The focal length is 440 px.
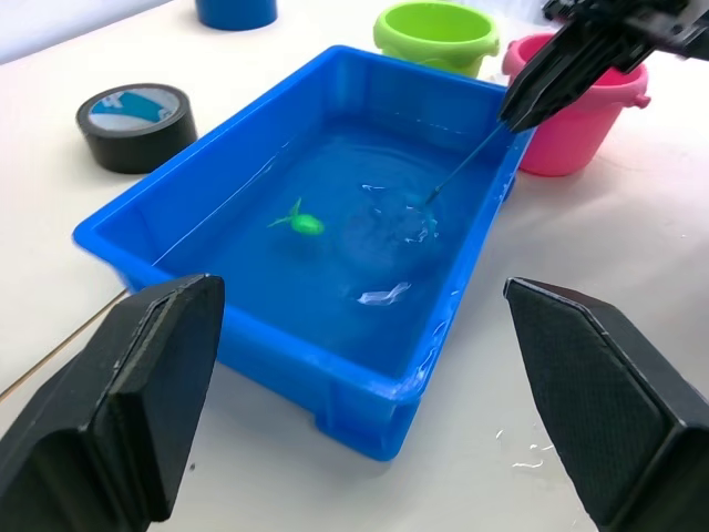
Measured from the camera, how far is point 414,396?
16.6cm

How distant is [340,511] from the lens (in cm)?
20.1

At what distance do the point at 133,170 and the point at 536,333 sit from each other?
0.35 metres

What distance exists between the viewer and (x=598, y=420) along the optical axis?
0.216ft

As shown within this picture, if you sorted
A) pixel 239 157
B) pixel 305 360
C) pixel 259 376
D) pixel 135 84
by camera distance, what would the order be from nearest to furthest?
1. pixel 305 360
2. pixel 259 376
3. pixel 239 157
4. pixel 135 84

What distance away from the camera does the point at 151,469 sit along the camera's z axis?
0.201 feet

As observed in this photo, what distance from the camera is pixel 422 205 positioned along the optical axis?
0.33 m

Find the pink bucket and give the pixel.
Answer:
(576, 116)

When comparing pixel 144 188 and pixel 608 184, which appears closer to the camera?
pixel 144 188

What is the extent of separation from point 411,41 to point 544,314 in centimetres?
34.5

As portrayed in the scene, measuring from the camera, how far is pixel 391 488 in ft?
0.68

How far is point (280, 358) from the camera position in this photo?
0.18 m

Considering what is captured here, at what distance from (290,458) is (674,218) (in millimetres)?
356

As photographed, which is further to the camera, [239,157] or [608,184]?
[608,184]

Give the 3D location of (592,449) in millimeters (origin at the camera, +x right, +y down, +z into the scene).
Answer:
(37, 28, 67)

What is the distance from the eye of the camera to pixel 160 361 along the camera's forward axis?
6.2 cm

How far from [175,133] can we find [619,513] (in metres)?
0.36

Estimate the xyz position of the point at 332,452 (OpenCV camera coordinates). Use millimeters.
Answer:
(-9, 92, 217)
